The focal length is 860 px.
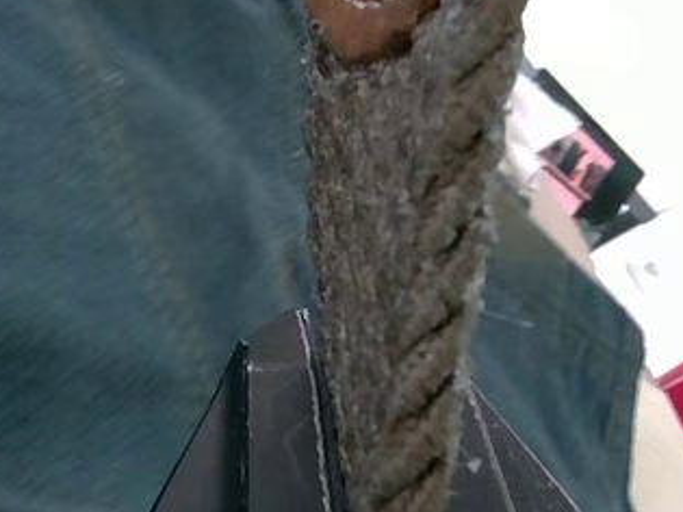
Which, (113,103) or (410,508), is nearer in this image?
(410,508)

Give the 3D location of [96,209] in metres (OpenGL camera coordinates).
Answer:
(-0.057, 0.011, -0.193)

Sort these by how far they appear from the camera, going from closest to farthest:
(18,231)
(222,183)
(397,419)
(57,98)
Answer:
(397,419) → (18,231) → (57,98) → (222,183)

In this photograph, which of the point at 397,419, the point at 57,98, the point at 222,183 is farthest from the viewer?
the point at 222,183

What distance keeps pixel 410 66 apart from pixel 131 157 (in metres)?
0.171

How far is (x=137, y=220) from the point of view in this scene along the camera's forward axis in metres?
0.203

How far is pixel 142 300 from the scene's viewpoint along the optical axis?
18.6 cm

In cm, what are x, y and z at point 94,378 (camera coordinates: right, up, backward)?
(-4.7, -2.3, -15.9)

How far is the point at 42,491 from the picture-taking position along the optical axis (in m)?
0.131

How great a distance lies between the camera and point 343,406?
0.216 ft

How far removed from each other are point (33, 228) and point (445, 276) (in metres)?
0.134

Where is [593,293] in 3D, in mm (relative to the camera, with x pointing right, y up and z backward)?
(128, -20, -447)

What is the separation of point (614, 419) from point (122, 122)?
12.38 inches

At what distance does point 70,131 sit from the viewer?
20.2cm

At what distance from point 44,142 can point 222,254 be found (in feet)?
0.183

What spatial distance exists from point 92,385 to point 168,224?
65mm

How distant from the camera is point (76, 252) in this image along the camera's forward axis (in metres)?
0.177

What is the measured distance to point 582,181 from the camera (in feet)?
3.599

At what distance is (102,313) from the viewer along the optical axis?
0.173 meters

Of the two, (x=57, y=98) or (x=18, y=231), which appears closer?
(x=18, y=231)

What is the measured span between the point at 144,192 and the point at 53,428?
85 mm

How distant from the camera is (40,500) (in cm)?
13.0

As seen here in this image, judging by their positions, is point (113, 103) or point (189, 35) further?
point (189, 35)
